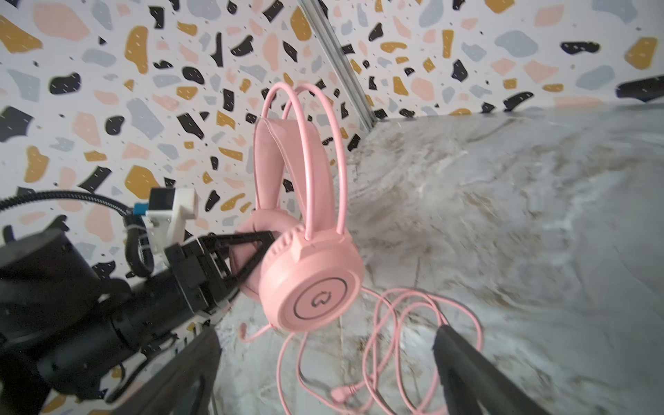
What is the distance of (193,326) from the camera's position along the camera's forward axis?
591 millimetres

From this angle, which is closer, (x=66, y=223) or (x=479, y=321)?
(x=479, y=321)

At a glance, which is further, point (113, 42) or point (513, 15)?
point (113, 42)

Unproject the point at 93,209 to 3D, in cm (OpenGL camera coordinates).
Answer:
(-45.3, -0.7, -45.3)

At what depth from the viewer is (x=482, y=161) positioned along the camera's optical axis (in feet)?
1.32

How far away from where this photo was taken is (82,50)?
0.41 meters

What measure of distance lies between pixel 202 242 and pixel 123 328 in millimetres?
88

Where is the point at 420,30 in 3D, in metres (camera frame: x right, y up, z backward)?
(0.185, 0.323, -0.461)

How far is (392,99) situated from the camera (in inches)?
25.25

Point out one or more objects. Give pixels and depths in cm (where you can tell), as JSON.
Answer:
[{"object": "plug", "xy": [341, 393], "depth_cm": 30.8}, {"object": "limp pink cable", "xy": [397, 333]}, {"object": "pink headset", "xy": [308, 287], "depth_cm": 18.6}]

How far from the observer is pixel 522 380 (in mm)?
226

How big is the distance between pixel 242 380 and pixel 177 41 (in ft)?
2.04

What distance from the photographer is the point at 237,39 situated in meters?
0.52

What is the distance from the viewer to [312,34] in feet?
1.97

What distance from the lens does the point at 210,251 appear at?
0.24m

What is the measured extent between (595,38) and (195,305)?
1.908 feet

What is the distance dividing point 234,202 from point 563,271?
60.1 centimetres

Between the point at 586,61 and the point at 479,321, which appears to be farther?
the point at 586,61
